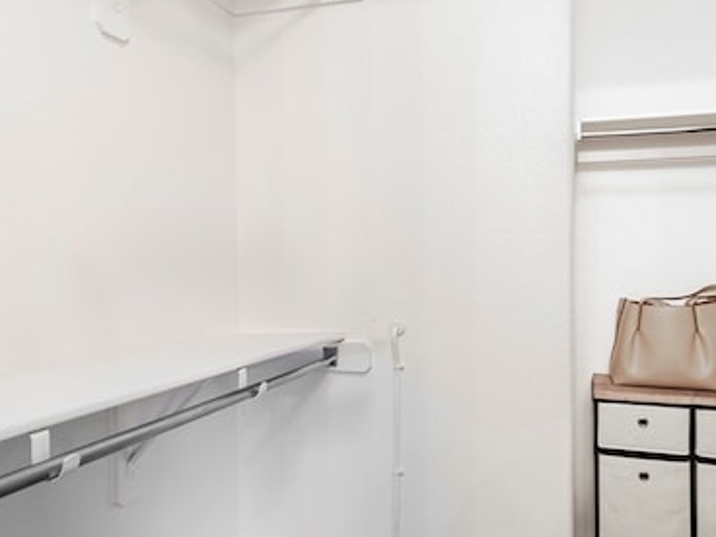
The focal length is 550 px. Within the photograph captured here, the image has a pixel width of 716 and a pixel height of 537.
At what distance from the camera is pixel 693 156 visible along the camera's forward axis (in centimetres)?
185

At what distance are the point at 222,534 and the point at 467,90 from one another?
4.72 feet

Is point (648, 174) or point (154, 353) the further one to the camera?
point (648, 174)

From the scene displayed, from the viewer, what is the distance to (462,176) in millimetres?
1510

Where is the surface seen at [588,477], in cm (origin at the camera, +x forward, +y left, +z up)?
(198, -87, -79)

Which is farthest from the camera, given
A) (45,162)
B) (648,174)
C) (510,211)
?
(648,174)

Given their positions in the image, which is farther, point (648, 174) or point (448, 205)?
point (648, 174)

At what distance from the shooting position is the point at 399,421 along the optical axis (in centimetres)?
156

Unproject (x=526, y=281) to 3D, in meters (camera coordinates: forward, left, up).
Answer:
(1.45, -0.46, -0.03)

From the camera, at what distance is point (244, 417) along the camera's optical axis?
1.72 meters

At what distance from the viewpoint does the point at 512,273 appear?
147cm

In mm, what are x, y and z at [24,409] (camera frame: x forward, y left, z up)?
(730, 404, -174)

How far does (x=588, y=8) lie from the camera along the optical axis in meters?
2.00

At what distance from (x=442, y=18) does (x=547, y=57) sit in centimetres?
31

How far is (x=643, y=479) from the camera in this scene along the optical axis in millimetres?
1639

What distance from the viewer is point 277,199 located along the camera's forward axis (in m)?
1.69

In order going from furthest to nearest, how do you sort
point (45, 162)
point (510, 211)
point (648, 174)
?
point (648, 174), point (510, 211), point (45, 162)

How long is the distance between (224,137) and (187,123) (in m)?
0.16

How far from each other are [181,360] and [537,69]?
44.7 inches

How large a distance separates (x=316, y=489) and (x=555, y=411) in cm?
73

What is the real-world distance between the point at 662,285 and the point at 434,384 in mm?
994

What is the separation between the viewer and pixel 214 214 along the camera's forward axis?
5.35 ft

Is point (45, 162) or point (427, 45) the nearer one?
point (45, 162)
